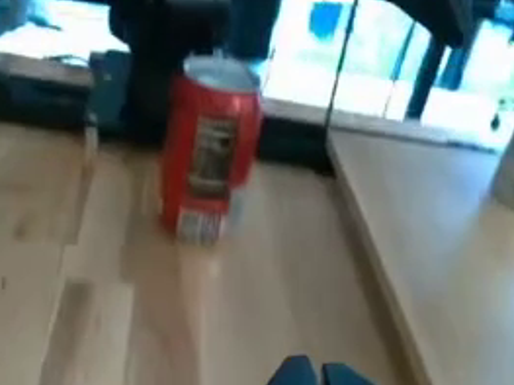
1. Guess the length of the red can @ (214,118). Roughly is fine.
around 13 cm
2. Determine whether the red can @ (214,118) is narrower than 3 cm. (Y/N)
N
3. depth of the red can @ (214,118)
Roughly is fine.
42 cm, roughly.
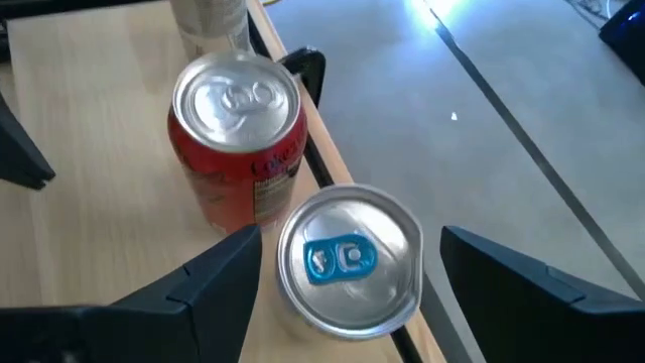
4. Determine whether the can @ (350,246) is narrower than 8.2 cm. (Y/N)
Y
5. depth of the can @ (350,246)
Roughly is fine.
11 cm, roughly.
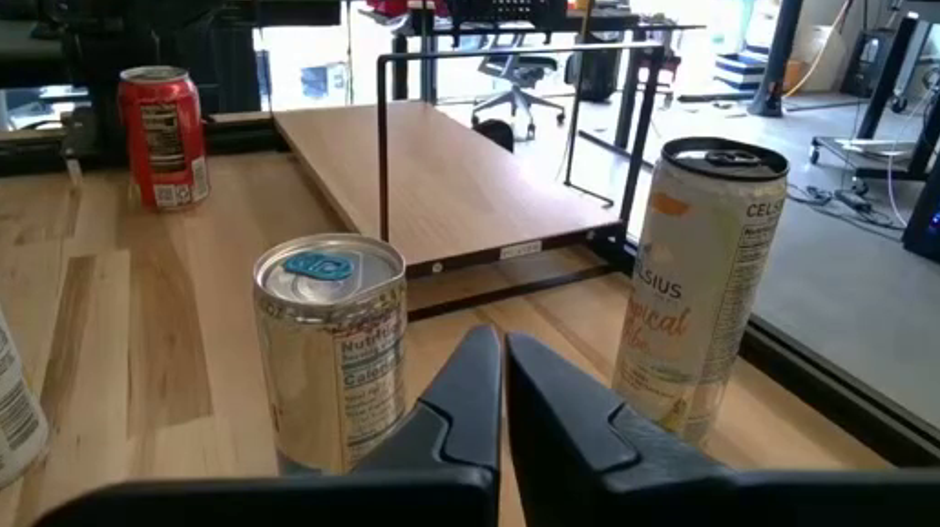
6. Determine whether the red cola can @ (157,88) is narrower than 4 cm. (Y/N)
N
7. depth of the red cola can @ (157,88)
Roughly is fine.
49 cm, roughly.
